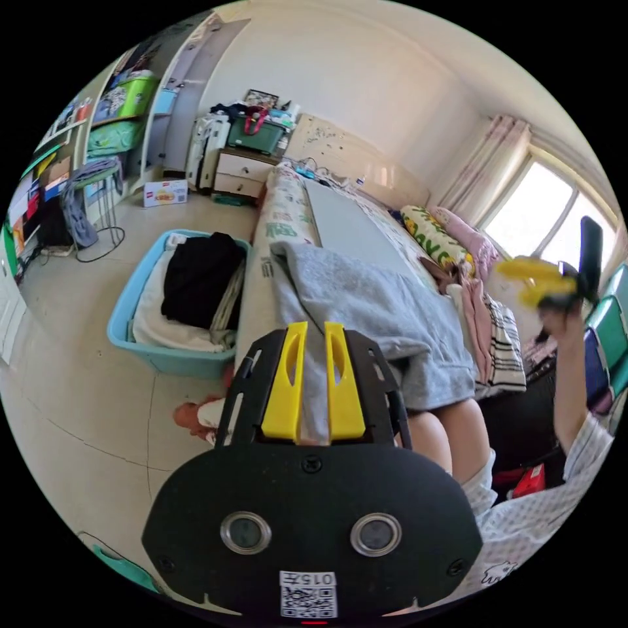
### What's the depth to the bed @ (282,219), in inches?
It's about 22.0 inches away.

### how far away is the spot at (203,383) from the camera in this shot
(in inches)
The depth is 19.3 inches.

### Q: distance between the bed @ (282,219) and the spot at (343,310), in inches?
Estimated: 17.5 inches.

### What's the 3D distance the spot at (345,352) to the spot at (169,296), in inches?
approx 21.0 inches

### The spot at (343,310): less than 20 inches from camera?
yes

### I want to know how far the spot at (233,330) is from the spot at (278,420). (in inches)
Straight line: 19.8 inches.

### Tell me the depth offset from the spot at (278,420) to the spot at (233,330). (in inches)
by 17.6 inches

